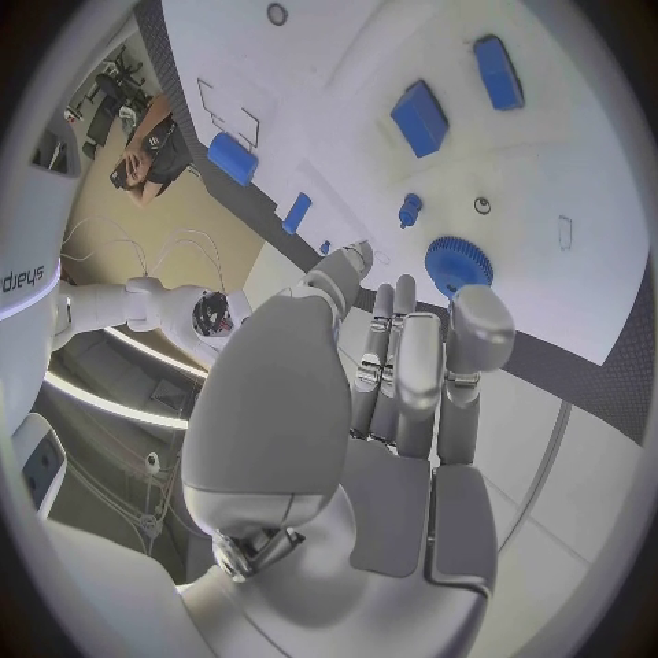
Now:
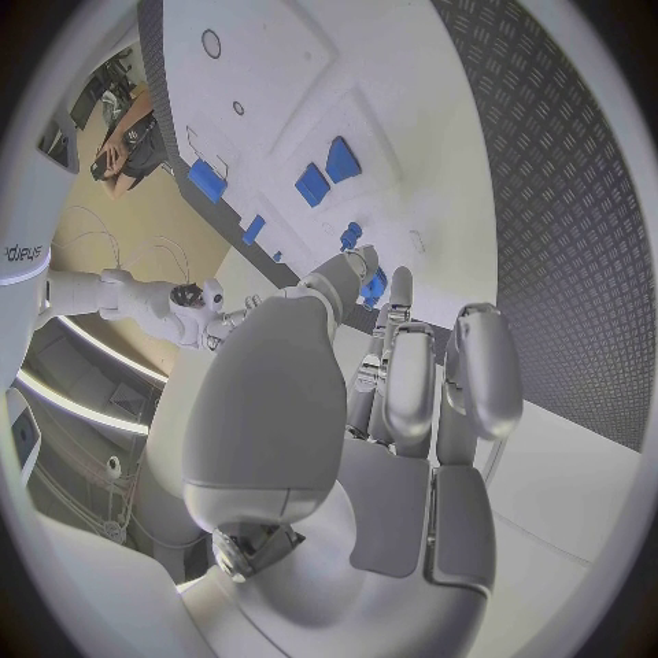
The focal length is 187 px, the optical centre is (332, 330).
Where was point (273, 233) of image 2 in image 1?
[322, 217]
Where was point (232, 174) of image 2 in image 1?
[265, 138]
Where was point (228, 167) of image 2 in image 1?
[259, 125]
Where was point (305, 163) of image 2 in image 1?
[399, 86]
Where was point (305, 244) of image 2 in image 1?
[368, 229]
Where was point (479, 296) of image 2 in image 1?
[607, 316]
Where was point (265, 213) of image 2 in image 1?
[312, 189]
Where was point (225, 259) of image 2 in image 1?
[259, 258]
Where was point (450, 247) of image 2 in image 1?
[600, 252]
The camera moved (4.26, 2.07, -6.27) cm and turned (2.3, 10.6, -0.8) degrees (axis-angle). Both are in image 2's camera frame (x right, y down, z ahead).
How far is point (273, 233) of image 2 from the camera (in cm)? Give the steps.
Same point in image 1: (322, 217)
Lens distortion: too large to triangulate
Estimated depth: about 26.5 cm
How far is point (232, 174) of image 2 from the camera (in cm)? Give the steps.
Same point in image 1: (265, 138)
Lens distortion: too large to triangulate
Estimated depth: about 20.5 cm
